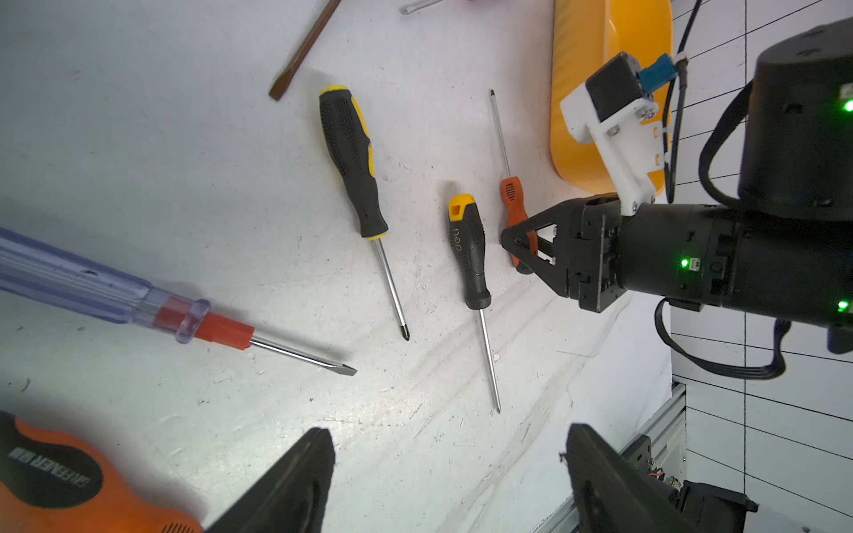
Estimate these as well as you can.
(1) How much lateral travel brings the tool tip in line with the yellow storage box at (582, 53)? I need it in cm.
Solution: right 14
(2) How far forward is the yellow storage box at (582, 53), measured from the fingertips along where the gripper points? I need it in cm. Just the number.
Solution: 27
